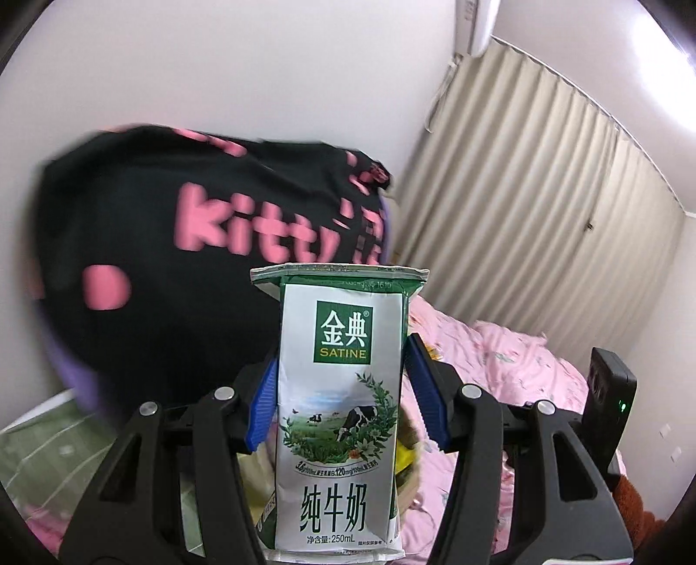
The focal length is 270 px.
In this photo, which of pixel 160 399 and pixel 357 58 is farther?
pixel 357 58

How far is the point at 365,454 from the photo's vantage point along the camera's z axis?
9.0 centimetres

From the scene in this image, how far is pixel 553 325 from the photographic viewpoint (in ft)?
5.323

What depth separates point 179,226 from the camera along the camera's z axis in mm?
204

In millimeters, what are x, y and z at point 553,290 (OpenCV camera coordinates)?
(1583, 87, 1572)

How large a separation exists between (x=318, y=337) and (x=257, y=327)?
21.2 centimetres

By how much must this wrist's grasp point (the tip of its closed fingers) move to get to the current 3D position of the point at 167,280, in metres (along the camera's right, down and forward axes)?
(-0.152, -0.033, 0.062)

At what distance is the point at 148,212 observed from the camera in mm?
176

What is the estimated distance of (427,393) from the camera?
8.5 centimetres

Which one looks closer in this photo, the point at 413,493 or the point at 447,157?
the point at 413,493

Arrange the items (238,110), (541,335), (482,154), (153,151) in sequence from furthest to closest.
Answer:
(541,335), (482,154), (238,110), (153,151)

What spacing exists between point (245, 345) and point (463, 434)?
260mm

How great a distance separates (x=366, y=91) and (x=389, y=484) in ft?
2.435

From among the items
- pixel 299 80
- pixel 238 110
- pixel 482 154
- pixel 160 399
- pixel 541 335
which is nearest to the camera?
pixel 160 399

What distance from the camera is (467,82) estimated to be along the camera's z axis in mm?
1360

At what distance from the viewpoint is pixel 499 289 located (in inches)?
68.67

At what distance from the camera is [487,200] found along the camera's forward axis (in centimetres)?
159.3

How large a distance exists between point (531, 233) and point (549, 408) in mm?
1980

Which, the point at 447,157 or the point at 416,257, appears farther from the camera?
the point at 416,257

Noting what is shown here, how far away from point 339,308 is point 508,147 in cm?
195.7

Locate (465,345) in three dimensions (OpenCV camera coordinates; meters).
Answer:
(0.663, 0.364, 1.330)

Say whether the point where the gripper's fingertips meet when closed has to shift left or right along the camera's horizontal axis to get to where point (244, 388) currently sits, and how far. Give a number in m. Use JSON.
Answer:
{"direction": "left", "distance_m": 0.034}

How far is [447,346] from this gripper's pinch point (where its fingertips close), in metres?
1.284

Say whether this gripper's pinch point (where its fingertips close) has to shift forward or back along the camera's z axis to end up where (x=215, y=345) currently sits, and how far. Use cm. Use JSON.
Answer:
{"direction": "forward", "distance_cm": 10.6}

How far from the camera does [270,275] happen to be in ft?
0.371

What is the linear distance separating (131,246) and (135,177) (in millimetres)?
61

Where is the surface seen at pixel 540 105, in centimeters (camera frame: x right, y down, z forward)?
(140.8, -125.2, 120.9)
